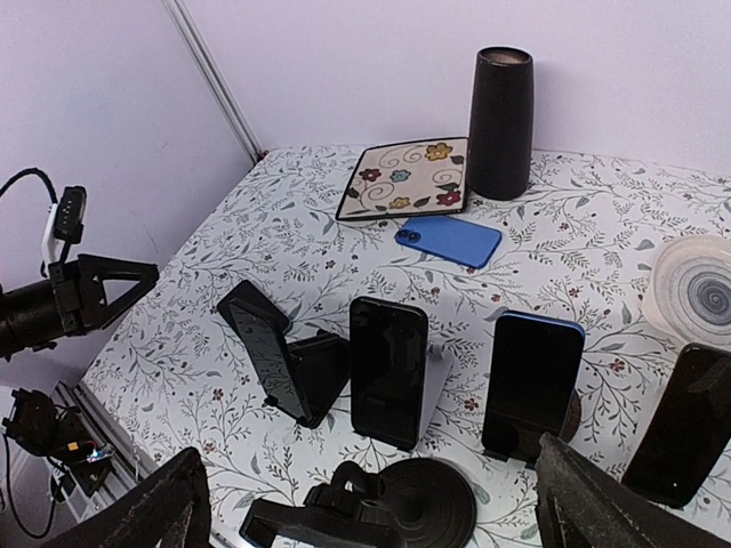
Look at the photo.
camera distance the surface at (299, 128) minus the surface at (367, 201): 21.2cm
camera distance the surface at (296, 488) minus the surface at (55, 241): 8.8cm
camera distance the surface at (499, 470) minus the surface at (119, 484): -9.9cm
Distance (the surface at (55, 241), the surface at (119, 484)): 36.4cm
